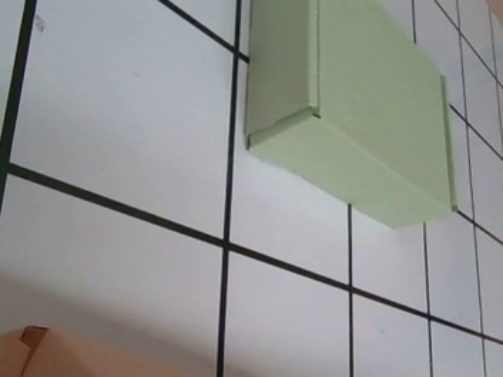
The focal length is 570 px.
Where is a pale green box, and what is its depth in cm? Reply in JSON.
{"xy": [345, 100], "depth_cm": 26.9}
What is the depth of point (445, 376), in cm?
40.2
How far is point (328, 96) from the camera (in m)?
0.258
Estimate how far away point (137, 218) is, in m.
0.215
